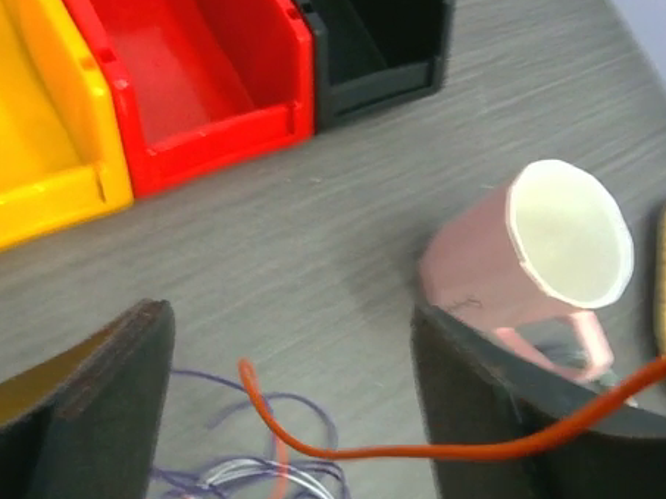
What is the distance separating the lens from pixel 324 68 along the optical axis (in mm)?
348

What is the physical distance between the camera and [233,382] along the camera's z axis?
32.7 cm

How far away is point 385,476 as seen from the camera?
34.6cm

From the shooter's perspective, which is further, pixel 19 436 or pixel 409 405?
pixel 409 405

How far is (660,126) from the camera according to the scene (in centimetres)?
57.3

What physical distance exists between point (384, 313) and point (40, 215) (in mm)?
214

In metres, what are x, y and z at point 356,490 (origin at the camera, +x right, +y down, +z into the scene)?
(0.013, 0.141, 0.336)

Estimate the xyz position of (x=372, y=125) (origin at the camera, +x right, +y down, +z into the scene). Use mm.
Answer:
(29, -92, 429)

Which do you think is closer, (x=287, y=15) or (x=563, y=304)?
(x=563, y=304)

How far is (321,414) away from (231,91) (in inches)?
8.59

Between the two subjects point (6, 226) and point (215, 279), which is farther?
point (215, 279)

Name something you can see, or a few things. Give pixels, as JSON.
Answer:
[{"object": "orange cable", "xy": [421, 448]}]

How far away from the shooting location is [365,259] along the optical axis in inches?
15.31

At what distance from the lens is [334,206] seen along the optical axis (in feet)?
1.288

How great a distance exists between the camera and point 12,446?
65 mm

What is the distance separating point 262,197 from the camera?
14.67 inches

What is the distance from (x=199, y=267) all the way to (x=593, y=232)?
0.755 ft

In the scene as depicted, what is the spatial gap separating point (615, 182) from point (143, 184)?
16.11 inches
